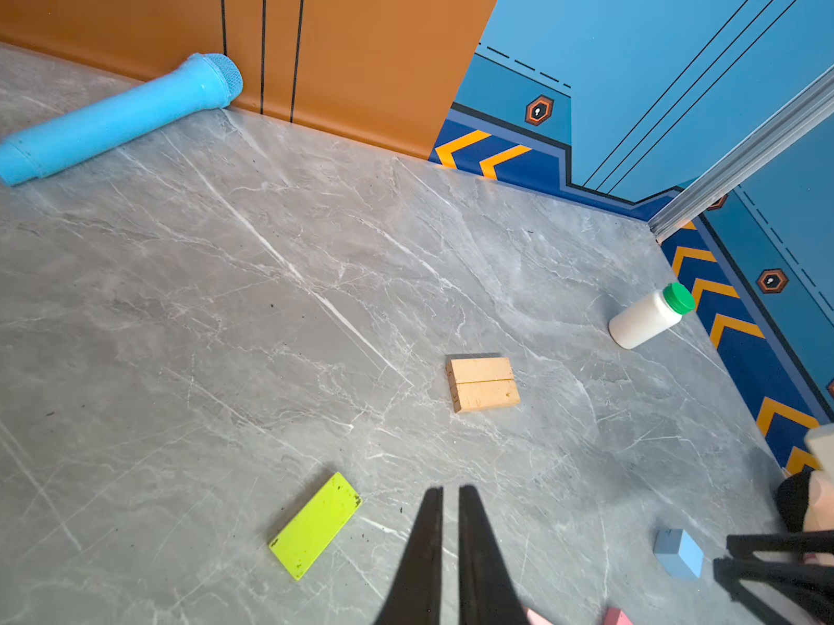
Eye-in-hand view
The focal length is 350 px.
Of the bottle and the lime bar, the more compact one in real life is the lime bar.
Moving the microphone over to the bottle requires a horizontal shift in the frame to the right.
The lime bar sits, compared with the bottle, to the left in the photo.
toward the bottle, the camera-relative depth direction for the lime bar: farther
